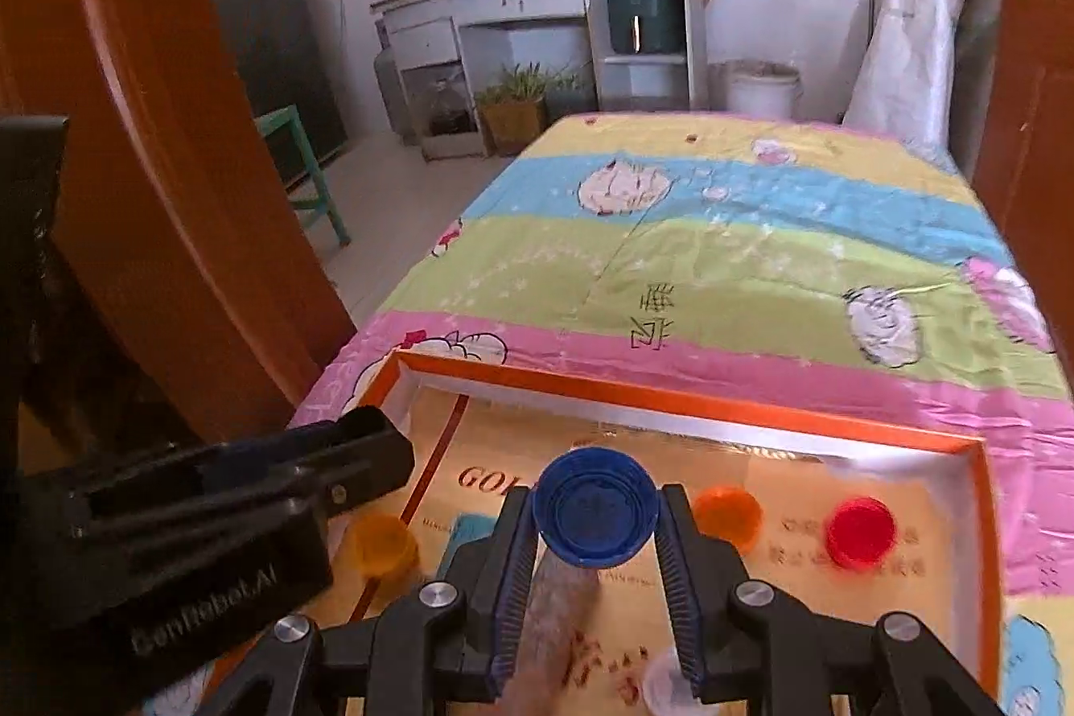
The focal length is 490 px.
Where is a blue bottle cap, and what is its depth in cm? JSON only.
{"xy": [596, 513], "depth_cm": 12.0}
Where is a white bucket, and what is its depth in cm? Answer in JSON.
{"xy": [760, 88], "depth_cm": 136.3}
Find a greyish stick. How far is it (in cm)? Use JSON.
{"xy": [550, 647], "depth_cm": 15.3}
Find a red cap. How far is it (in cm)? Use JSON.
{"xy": [861, 530], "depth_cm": 17.6}
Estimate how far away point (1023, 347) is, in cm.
23.8
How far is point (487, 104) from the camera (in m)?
1.638
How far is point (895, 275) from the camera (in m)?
0.295
